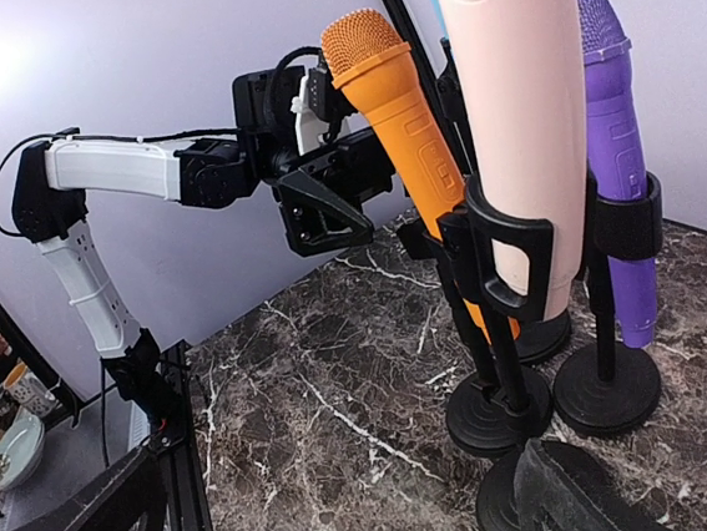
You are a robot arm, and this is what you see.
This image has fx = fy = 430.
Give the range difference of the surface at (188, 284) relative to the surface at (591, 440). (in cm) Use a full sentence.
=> Measured from the camera, the surface at (188, 284) sits behind the surface at (591, 440) by 47.2 centimetres.
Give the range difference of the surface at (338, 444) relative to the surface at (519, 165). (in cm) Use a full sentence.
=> Measured from the camera, the surface at (338, 444) sits behind the surface at (519, 165) by 34.8 centimetres.
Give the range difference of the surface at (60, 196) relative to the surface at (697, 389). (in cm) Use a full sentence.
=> Measured from the camera, the surface at (60, 196) sits behind the surface at (697, 389) by 12.6 centimetres.
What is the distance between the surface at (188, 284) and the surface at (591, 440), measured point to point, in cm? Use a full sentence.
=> The Euclidean distance from the surface at (188, 284) to the surface at (591, 440) measures 72.4 centimetres.
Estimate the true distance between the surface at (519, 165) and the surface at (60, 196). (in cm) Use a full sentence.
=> The segment joining the surface at (519, 165) and the surface at (60, 196) has a length of 51.1 centimetres.
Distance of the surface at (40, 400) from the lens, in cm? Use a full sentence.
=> The camera's distance to the surface at (40, 400) comes out to 74.1 centimetres.
